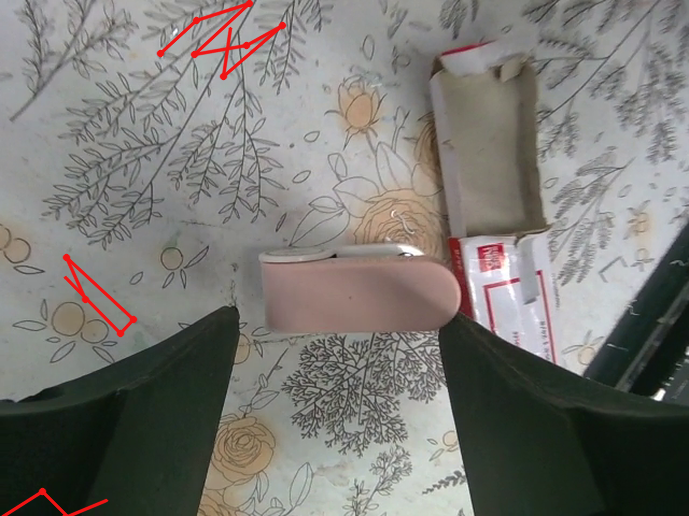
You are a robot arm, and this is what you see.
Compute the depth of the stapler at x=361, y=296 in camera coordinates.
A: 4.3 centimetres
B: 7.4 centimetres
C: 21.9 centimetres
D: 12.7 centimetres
D
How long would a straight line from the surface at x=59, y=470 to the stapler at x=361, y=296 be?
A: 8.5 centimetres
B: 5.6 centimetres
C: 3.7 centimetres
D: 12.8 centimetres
A
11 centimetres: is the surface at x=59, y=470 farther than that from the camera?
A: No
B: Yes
A
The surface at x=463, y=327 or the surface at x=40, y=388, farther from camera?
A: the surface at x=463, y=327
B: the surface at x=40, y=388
B
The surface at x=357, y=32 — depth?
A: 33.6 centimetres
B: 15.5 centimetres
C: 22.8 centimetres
B
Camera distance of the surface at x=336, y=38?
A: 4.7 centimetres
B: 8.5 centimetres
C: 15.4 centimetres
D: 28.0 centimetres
C
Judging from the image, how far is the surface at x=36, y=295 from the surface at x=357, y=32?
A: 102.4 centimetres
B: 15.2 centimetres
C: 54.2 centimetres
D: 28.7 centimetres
B
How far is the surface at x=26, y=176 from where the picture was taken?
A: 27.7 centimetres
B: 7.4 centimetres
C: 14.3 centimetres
C
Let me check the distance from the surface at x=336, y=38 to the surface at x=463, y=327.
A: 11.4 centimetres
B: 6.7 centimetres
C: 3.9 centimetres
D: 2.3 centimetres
A
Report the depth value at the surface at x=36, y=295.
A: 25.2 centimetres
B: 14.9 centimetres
B
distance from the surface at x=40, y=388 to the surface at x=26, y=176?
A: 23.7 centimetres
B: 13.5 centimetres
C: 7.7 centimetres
C
